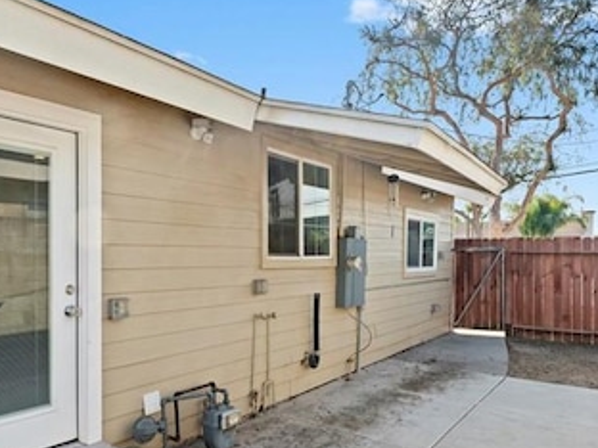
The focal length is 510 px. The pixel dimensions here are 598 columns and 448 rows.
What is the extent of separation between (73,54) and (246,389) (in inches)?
120

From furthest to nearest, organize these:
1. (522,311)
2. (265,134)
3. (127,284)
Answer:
(522,311) > (265,134) > (127,284)

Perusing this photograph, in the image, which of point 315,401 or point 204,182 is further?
point 315,401

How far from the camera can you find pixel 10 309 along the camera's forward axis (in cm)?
252

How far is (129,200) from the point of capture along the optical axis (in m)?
3.23

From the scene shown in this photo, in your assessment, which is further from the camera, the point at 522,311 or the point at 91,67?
the point at 522,311

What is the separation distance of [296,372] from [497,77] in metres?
12.4

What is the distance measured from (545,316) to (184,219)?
804 centimetres

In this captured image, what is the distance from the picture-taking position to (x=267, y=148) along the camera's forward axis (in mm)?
4664

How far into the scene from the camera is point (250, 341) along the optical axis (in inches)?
173

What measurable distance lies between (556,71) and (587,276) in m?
7.00

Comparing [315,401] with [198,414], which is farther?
[315,401]

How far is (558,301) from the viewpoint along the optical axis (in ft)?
31.7

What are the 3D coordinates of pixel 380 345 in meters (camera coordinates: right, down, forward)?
(1.02, 1.63, 6.92)

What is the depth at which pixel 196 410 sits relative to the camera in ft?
12.3

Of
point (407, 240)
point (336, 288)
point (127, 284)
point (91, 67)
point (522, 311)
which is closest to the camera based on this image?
point (91, 67)

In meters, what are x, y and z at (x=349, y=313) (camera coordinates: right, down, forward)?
(0.54, 1.05, 6.07)

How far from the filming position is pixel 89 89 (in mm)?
2976

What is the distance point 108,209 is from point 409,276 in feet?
18.9

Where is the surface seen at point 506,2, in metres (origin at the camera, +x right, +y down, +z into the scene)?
(5.20, -5.69, 14.42)

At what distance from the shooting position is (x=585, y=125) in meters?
15.1

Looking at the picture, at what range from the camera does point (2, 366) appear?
2.47m

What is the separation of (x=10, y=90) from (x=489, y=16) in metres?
14.5
